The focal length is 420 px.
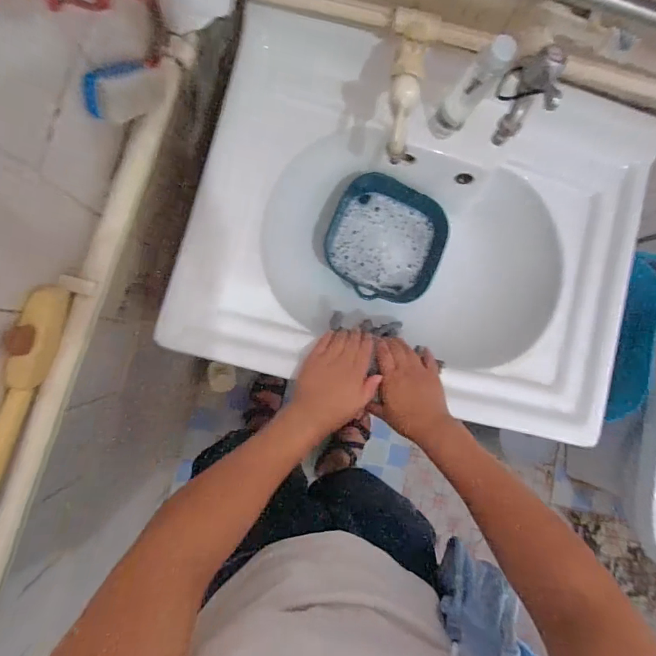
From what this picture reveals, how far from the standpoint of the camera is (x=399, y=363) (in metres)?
0.533

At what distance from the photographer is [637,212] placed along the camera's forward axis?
0.578 metres

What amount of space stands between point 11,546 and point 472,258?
644 millimetres

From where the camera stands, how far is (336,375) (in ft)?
1.652

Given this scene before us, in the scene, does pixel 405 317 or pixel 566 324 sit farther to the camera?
pixel 405 317

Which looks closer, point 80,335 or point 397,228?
point 80,335

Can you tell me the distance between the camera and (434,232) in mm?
668

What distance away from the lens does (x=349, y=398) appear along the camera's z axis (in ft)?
1.652

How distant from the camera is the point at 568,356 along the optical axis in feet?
1.933

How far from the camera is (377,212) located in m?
0.677

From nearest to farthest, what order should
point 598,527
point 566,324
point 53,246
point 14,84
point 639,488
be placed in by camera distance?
point 14,84 → point 53,246 → point 566,324 → point 639,488 → point 598,527

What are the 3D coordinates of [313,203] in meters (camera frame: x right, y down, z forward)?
(-0.022, -0.192, 0.626)

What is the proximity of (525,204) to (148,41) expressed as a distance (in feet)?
1.739

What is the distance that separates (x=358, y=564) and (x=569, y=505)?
4.456 feet

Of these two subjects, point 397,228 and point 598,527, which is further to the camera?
point 598,527

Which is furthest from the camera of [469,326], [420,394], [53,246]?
[469,326]

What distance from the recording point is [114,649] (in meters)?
0.268

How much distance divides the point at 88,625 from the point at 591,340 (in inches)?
24.68

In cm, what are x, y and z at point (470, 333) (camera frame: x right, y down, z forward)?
(22.6, 0.8, 65.4)

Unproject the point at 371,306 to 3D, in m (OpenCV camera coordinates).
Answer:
(0.073, -0.037, 0.683)

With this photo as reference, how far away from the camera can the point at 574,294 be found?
595 mm

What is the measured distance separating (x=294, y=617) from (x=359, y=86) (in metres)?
0.582

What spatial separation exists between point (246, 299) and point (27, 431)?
26.1 cm
